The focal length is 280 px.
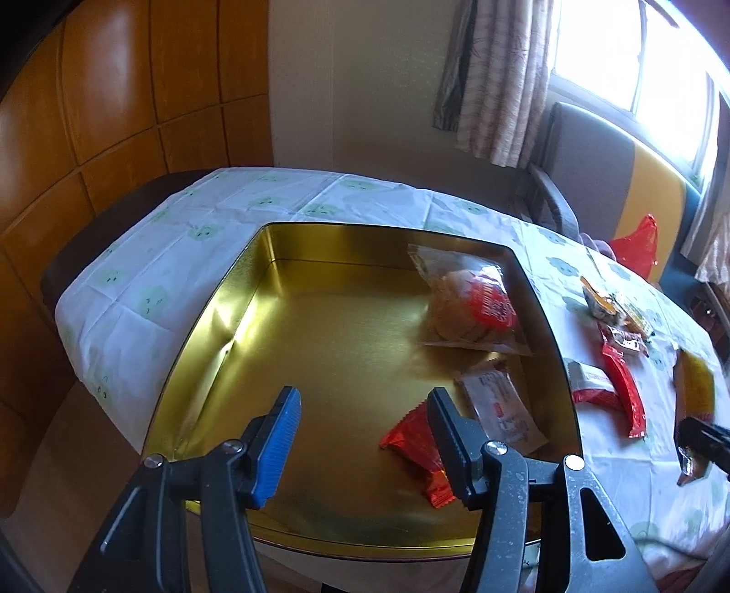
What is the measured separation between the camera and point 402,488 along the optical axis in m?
0.17

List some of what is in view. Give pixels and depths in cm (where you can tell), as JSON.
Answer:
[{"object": "long red packet", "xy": [623, 388]}, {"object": "pale wrapper", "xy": [499, 406], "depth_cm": 18.8}, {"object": "red label", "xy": [492, 303], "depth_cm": 21.2}, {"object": "red foil packet", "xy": [419, 452], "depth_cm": 16.1}, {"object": "gold tin", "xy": [214, 329], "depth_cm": 21.3}]

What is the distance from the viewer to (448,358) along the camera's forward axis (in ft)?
0.78

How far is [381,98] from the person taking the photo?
106.2cm

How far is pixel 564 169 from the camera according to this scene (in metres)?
0.75

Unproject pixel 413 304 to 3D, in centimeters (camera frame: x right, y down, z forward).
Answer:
(5.1, -1.3, 27.8)

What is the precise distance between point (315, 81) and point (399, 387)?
62.87 inches

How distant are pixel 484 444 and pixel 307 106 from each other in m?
1.69

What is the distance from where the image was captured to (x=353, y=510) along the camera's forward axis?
0.503ft

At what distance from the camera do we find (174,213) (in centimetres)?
42.7

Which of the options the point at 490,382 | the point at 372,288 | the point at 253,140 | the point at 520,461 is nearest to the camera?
the point at 520,461

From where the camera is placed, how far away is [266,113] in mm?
1254

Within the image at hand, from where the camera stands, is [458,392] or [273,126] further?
[273,126]

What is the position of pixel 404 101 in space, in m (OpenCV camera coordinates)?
(0.202, -1.034, 1.034)

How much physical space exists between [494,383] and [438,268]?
0.389 feet

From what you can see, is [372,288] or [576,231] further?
[576,231]

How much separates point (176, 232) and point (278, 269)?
9.45 inches

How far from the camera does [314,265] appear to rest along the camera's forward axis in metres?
0.31
